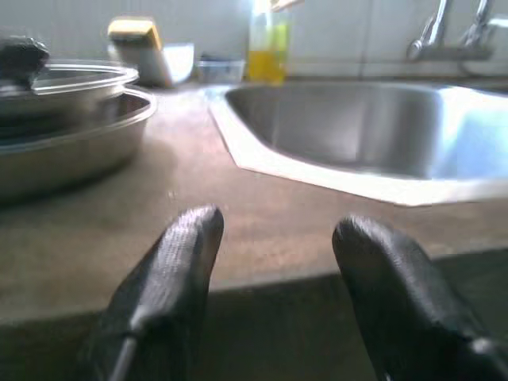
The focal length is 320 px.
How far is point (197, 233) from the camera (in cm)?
8.1
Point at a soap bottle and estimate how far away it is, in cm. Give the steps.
Position in the image: (268, 36)
Endpoints: (249, 40), (288, 42)
Size in pixels = sqrt((288 - 249)**2 + (42 - 40)**2) = 39 px
Actual size ~ 6.9 cm
Distance from the camera = focal length * actual size / size in pixels = 320 * 6.9 / 39 = 56.6 cm
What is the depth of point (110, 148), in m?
0.186
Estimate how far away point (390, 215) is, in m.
0.153
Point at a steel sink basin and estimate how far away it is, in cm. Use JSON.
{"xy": [399, 143], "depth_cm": 64.8}
